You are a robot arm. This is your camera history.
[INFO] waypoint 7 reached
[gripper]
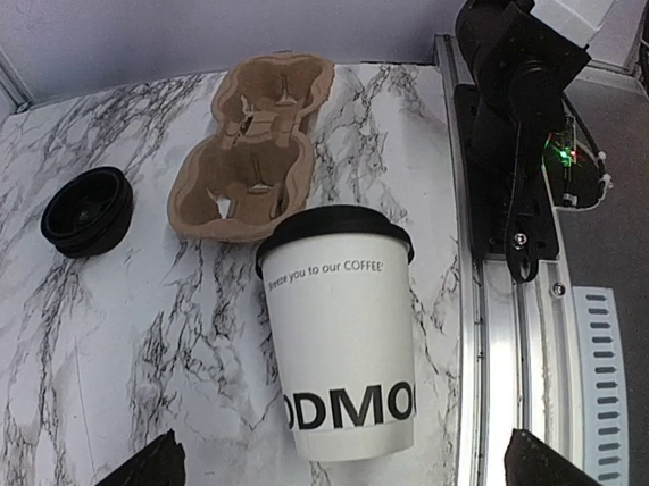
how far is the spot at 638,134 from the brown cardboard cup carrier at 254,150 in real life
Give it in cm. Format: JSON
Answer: {"answer_cm": 40}
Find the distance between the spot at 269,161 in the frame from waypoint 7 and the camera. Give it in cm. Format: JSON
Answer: {"answer_cm": 30}
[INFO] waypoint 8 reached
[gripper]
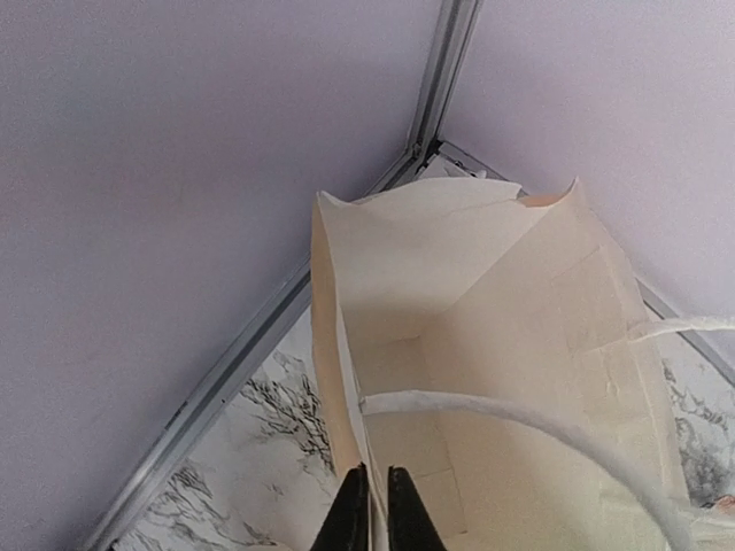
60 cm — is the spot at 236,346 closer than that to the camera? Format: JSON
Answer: {"answer": true}
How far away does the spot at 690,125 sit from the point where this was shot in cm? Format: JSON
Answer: {"answer_cm": 26}
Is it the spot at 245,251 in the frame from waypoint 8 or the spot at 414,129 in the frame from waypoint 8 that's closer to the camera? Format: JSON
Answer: {"answer": "spot at 245,251 in the frame from waypoint 8"}
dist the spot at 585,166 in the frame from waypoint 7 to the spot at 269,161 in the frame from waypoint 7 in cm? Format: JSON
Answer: {"answer_cm": 28}
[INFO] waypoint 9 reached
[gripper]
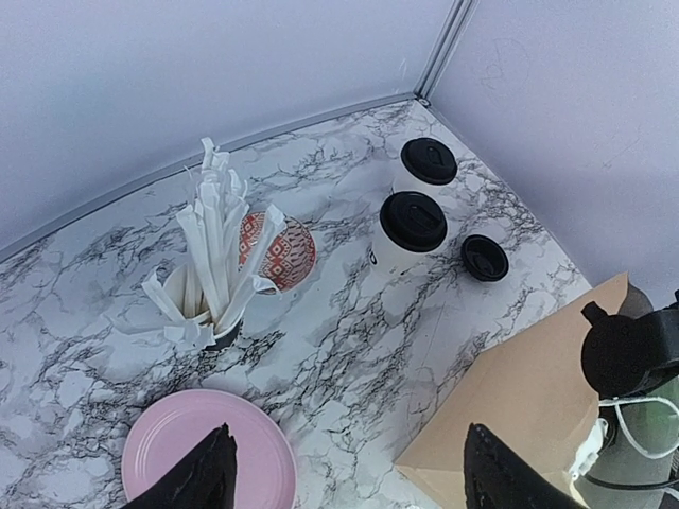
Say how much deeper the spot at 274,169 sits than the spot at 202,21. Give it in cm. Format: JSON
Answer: {"answer_cm": 20}
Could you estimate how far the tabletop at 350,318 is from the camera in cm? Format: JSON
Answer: {"answer_cm": 48}
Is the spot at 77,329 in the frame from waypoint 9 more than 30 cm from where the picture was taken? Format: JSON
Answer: {"answer": true}
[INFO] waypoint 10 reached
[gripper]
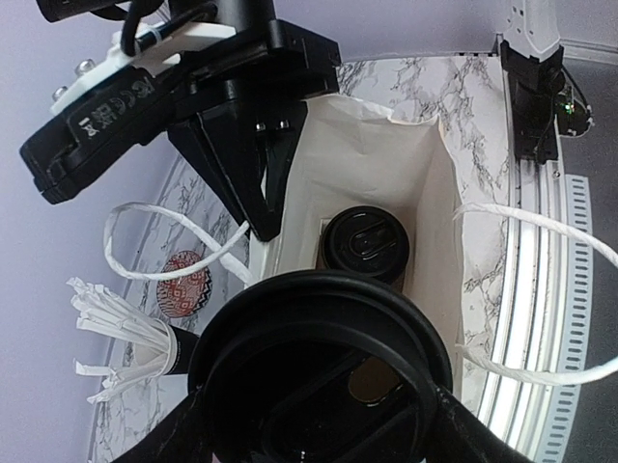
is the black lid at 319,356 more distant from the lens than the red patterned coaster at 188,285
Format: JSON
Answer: {"answer": false}
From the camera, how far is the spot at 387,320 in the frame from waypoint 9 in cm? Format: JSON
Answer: {"answer_cm": 49}
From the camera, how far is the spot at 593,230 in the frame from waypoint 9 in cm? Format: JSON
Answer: {"answer_cm": 64}
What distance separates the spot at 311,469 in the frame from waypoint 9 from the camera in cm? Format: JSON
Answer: {"answer_cm": 37}
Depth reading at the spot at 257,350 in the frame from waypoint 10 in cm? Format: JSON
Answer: {"answer_cm": 8}
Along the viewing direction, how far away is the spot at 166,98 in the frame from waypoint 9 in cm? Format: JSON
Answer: {"answer_cm": 44}
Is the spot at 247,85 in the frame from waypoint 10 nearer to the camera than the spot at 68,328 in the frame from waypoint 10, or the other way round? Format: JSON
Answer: {"answer": "spot at 247,85 in the frame from waypoint 10"}
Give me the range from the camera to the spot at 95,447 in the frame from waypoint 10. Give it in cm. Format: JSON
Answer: {"answer_cm": 54}
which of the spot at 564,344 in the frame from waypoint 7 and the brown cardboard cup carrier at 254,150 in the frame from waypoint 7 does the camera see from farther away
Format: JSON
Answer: {"answer": "brown cardboard cup carrier at 254,150 in the frame from waypoint 7"}
